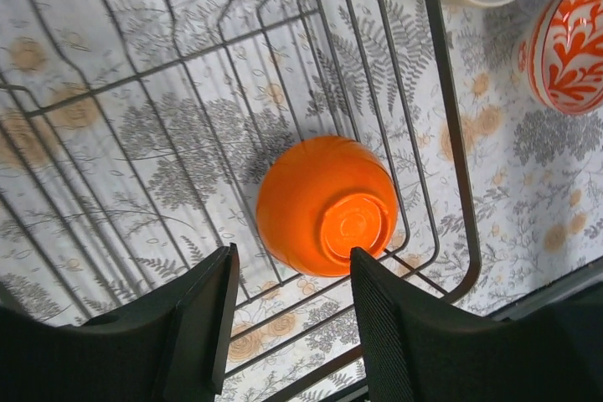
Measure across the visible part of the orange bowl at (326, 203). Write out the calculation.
Actual size ≈ 10.4 cm
Edges: (264, 243), (385, 171)
Size in pixels = sqrt((385 - 264)^2 + (243 - 171)^2) = 141 px
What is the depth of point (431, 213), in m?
0.376
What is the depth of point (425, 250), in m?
0.386
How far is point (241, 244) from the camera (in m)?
0.312
